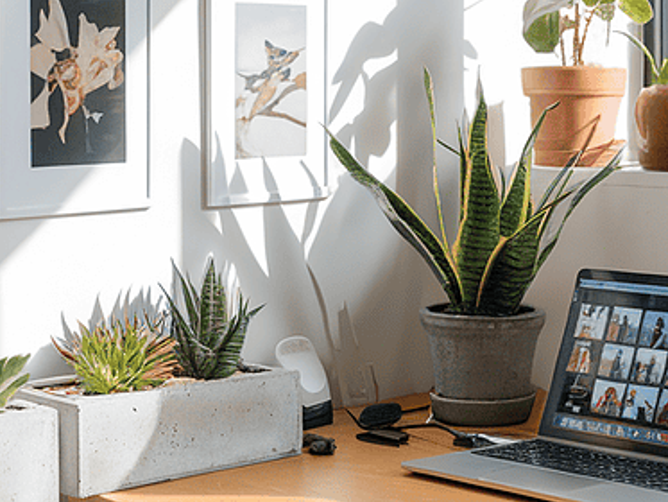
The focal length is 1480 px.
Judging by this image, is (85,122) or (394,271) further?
(394,271)

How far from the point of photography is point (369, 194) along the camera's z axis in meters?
2.61

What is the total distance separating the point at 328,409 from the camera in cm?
242

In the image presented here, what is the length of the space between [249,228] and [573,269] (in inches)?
25.0

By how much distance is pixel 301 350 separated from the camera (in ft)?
8.04

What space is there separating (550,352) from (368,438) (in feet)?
1.72

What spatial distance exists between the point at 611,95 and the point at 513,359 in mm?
562

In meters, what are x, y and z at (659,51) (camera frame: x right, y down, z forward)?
(0.63, -0.39, 2.93)

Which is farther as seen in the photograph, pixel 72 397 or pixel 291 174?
pixel 291 174

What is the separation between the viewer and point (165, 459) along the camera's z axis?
2053mm

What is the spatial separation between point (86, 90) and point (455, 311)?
0.72 m

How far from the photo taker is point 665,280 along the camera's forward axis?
224 centimetres

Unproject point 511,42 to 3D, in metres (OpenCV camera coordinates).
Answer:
(0.33, -0.39, 2.80)

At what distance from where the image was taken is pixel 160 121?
7.40 feet

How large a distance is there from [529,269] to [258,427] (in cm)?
56

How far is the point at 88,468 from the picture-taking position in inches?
77.3

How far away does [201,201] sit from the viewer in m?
2.33

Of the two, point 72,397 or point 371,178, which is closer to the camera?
point 72,397

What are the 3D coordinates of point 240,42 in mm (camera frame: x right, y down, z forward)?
(-149, -333, 2351)

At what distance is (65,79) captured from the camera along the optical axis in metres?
2.11

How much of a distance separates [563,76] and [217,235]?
71cm
